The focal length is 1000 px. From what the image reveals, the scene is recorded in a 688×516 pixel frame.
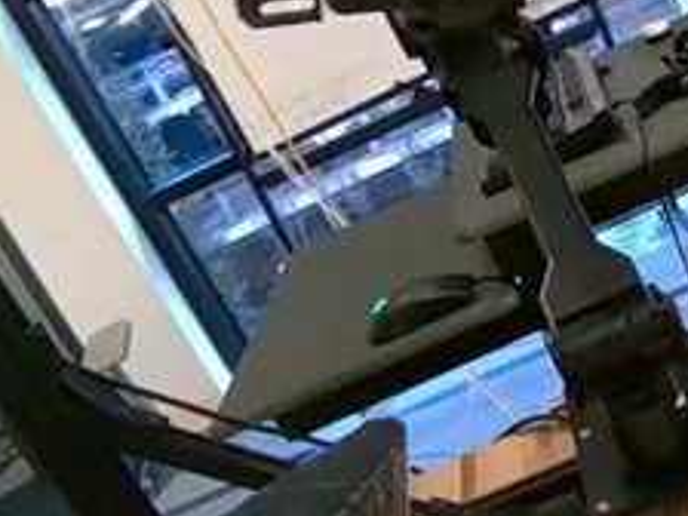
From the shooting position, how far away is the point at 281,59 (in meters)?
3.334

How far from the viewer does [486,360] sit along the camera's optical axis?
103.8 cm

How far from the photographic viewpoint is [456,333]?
3.319 ft

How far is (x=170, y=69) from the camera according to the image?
3.603m

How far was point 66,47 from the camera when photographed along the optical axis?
12.056ft

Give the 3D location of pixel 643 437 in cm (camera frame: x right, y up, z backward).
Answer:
(20.7, -12.4, -66.1)

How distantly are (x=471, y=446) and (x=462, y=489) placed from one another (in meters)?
0.077

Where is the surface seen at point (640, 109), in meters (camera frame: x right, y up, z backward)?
(0.313, 0.158, -1.018)

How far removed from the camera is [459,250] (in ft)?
3.932

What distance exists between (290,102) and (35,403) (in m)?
2.742

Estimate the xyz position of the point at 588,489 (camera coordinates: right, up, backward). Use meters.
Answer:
(0.175, -0.165, -0.688)

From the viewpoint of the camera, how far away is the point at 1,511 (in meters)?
2.549

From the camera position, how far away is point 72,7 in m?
3.625

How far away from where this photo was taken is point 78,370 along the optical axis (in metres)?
0.729
